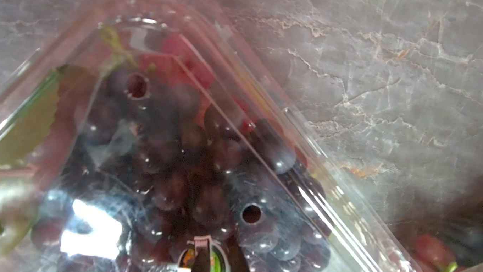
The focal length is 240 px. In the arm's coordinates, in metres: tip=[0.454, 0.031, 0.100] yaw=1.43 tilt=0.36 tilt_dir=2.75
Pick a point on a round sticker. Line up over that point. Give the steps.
Round sticker: pixel (217, 264)
Going straight down, the gripper lands at: (220, 259)
Error right in the image ~ -0.002 m
Error up in the image ~ -0.001 m
Image right, in the arm's axes = (cos(yaw), sin(yaw)) = (cos(1.43), sin(1.43)) = (0.140, 0.990)
Image up, in the arm's axes = (-sin(yaw), cos(yaw)) = (-0.990, 0.140)
Move = error right * image right + error up * image up = -0.002 * (0.140, 0.990) + (-0.001) * (-0.990, 0.140) = (0.001, -0.002) m
Goal = tip + move = (0.454, 0.031) + (0.001, -0.002) = (0.455, 0.029) m
Distance to move = sqrt(0.001**2 + (-0.002)**2) = 0.002 m
Lined up to begin with (within 0.02 m)? 0.002 < 0.02, so yes
